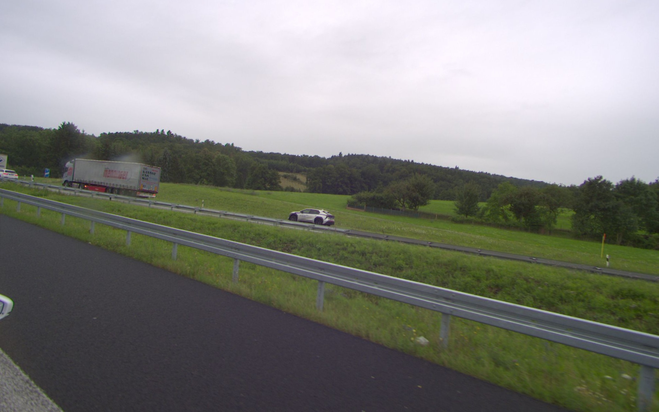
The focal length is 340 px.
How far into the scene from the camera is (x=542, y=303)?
6833 millimetres

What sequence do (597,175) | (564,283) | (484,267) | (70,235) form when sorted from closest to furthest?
(564,283)
(484,267)
(70,235)
(597,175)

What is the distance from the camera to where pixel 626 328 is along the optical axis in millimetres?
5951

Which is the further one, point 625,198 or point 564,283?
point 625,198

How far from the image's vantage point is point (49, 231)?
31.5 ft

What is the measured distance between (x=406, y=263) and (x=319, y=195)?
61.4 metres

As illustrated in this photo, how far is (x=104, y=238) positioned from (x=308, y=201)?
48203 mm

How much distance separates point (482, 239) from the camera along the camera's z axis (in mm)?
35597

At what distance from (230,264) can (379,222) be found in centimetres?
3223

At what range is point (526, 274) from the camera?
8.01 metres

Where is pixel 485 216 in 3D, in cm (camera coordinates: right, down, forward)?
(2609, 20, 5710)

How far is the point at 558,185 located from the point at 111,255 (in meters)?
63.2

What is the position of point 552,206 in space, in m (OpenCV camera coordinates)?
(35.69, -1.42, 54.51)

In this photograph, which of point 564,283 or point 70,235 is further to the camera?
point 70,235

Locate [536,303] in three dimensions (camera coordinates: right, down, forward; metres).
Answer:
(4.14, 1.70, 6.80)

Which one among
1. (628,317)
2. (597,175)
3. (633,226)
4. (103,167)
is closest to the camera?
(628,317)

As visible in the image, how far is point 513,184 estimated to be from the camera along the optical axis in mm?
57077

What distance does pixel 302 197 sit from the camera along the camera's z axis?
61.4m

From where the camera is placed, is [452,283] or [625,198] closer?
[452,283]

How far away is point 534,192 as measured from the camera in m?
54.5

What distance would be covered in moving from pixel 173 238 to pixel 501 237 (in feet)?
139

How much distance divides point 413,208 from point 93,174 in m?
46.6

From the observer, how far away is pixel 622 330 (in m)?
5.94
